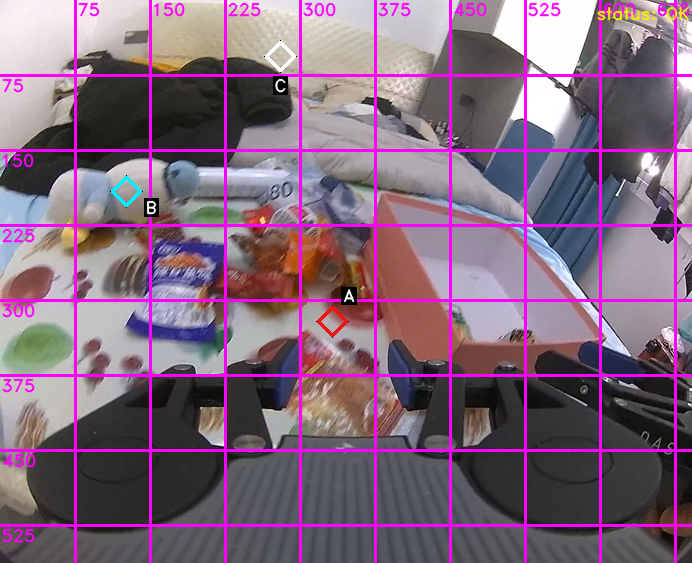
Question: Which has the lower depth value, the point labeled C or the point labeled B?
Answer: the point labeled B

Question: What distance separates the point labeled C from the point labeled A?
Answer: around 178.7 cm

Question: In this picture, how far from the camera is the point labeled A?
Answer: around 43.4 cm

